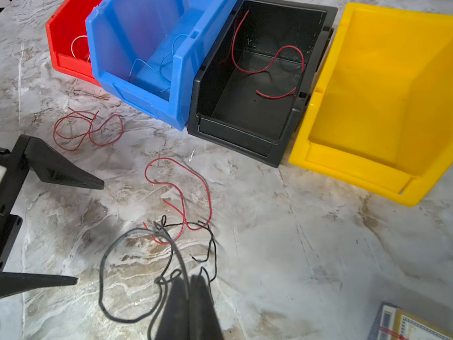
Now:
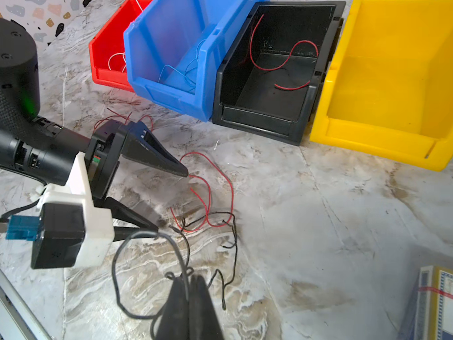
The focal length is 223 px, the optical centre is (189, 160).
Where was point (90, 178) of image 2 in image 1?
moved
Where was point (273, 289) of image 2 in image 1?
[242, 318]
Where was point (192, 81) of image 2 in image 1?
[167, 80]
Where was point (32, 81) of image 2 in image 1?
moved
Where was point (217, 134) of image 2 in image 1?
[193, 143]
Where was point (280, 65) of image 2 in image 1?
[263, 68]
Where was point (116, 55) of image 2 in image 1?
[81, 38]
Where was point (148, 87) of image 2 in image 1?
[116, 85]
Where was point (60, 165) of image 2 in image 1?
moved
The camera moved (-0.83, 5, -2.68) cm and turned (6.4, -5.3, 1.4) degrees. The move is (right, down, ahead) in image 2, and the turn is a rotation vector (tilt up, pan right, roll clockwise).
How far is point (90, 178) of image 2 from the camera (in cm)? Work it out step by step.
In image 1: it moved, so can't triangulate
Estimated depth ≈ 20.7 cm
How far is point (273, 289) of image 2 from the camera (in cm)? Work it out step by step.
In image 1: (242, 318)
Lens distortion: small, but non-square pixels can throw off triangulation
Estimated depth ≈ 23.4 cm
